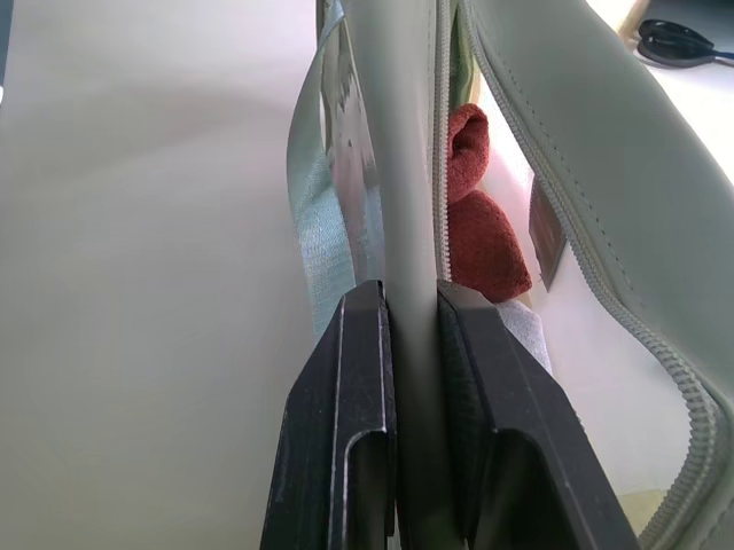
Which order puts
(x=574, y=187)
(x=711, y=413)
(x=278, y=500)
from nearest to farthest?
(x=278, y=500), (x=711, y=413), (x=574, y=187)

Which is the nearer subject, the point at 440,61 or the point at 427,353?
the point at 427,353

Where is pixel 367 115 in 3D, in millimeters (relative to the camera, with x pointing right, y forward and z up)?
(1, 93, 33)

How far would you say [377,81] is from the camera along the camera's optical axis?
0.303 feet

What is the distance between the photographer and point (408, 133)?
89 mm

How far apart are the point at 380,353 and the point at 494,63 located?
91mm

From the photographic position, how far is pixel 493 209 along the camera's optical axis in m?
0.228

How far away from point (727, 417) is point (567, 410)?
0.035m

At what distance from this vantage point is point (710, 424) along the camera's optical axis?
0.239 ft

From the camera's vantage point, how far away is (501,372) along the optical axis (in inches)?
2.45

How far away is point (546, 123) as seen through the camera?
0.360 feet

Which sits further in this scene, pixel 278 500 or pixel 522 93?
pixel 522 93

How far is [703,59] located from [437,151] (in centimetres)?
45.7

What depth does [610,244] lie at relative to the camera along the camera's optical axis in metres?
0.096

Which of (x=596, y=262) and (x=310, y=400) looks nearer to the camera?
(x=310, y=400)

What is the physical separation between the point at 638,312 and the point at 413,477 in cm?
5.6

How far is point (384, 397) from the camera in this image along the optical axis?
60mm

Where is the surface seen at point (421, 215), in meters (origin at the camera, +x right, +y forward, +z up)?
(0.011, 0.084, 0.011)

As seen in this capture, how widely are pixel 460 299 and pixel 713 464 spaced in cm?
4.7

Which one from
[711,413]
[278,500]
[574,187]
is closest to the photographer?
[278,500]

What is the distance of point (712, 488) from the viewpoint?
0.070 metres

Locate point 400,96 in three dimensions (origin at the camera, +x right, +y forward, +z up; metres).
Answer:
(0.008, 0.091, 0.036)
